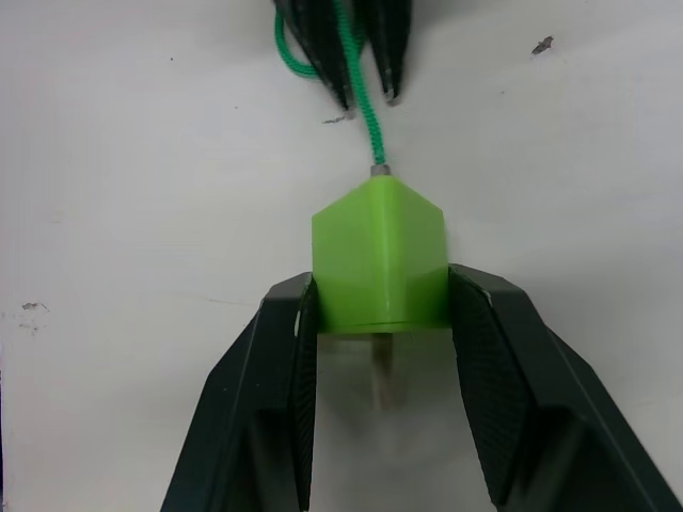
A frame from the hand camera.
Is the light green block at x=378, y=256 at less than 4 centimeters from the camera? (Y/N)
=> N
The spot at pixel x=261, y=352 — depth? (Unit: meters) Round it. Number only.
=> 0.07
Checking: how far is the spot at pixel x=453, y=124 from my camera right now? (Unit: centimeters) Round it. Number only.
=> 11
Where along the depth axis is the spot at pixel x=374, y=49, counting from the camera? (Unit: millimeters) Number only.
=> 109
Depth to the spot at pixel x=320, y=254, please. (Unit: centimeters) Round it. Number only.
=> 10
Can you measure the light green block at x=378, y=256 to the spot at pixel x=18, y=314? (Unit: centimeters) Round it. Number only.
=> 10
